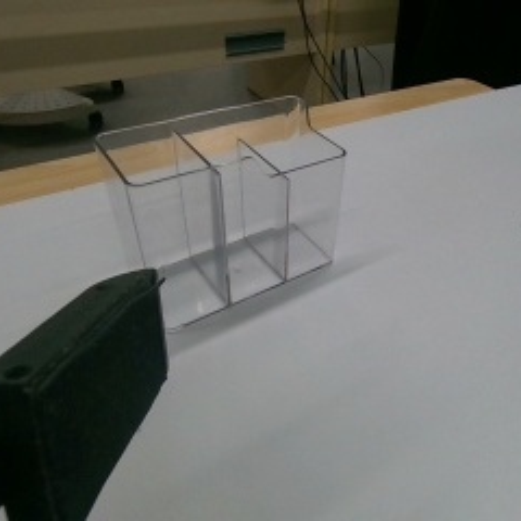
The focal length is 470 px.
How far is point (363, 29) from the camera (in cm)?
176.5
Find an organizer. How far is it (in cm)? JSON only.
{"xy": [226, 174], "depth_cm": 23.8}
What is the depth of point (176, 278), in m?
0.256
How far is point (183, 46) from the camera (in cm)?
139.5
